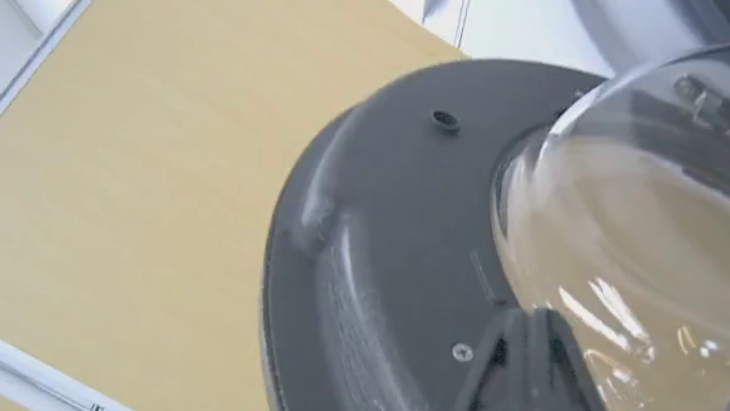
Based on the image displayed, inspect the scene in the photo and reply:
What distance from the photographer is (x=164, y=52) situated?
120.3cm

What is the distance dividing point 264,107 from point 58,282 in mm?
428

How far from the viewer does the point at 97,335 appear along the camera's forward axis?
1054 mm

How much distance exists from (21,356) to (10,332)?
0.042 meters

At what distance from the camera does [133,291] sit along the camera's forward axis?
1.074 metres

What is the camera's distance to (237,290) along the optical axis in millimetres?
1067

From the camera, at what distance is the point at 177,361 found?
3.397ft

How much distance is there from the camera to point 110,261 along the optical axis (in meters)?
1.092

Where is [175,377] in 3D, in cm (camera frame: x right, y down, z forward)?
(-28.9, 27.1, 102.8)

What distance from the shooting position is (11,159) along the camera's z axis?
3.773 feet

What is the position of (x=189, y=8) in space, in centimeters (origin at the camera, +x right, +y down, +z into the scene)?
(-29.1, -33.7, 122.8)

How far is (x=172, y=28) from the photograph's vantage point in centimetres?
121.7

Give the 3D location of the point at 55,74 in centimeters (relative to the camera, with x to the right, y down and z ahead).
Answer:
(-49.6, -20.8, 119.6)

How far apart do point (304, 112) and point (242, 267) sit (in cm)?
29.1

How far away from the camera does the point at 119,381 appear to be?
3.377 feet
